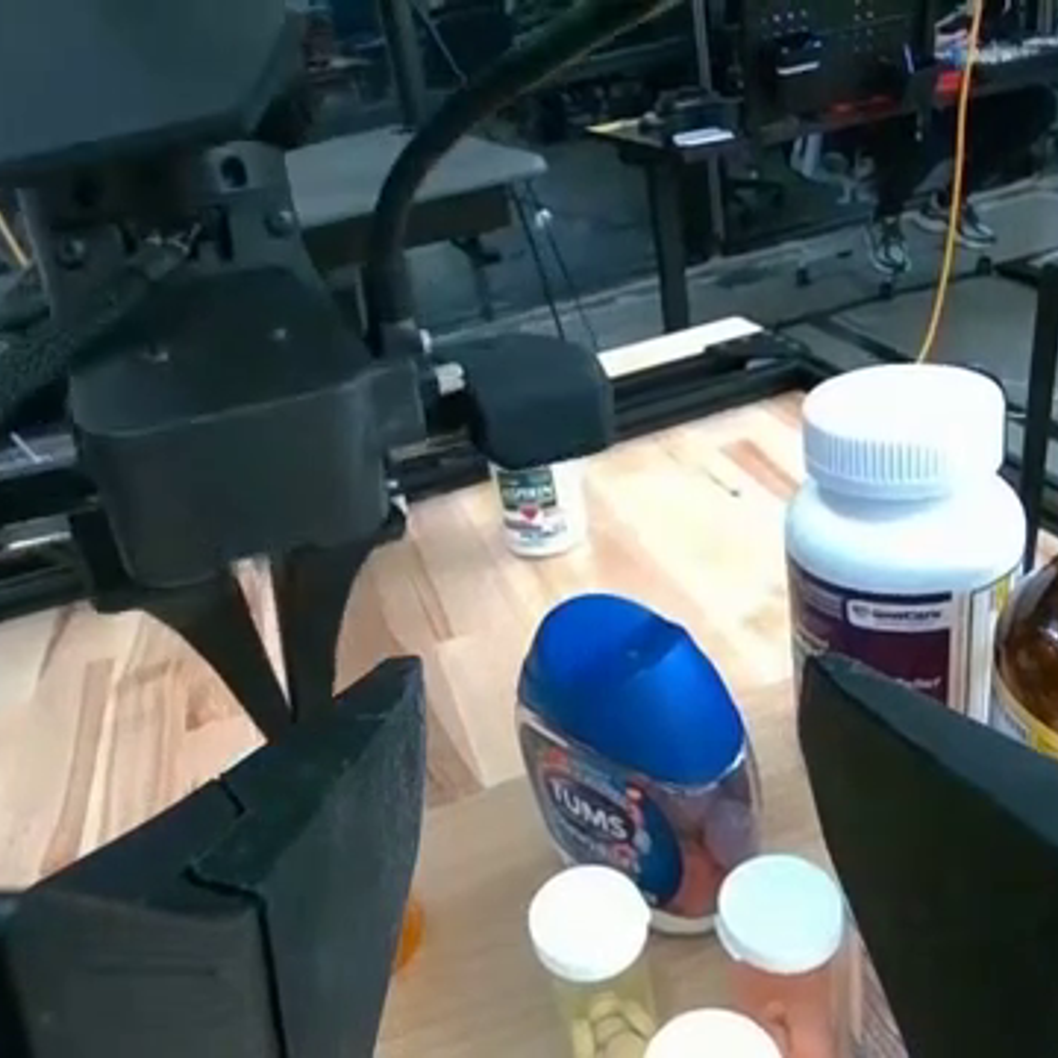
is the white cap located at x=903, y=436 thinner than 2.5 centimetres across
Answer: no
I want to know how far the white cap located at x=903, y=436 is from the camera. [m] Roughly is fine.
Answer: 0.24 metres
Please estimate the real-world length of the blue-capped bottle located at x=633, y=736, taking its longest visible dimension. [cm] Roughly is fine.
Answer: 9 centimetres
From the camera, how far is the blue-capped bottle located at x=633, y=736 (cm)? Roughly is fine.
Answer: 23 centimetres
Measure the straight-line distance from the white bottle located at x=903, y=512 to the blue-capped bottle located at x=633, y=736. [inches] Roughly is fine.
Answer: 4 inches
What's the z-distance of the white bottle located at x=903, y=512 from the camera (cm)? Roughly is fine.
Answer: 24 centimetres
